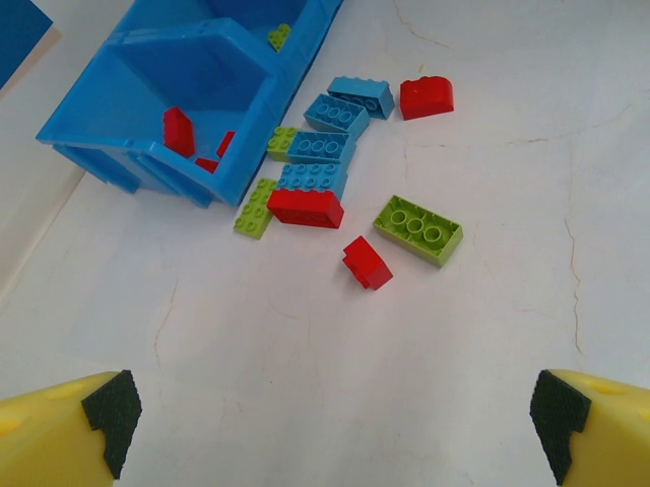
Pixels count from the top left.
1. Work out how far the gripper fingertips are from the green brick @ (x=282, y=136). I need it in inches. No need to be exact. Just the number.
14
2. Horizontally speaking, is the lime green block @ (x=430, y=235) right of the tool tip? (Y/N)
Y
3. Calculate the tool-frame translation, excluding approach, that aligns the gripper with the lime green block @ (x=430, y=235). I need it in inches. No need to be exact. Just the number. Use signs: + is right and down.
[3, 2]
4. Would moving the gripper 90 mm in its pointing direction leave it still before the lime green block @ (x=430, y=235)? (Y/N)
Y
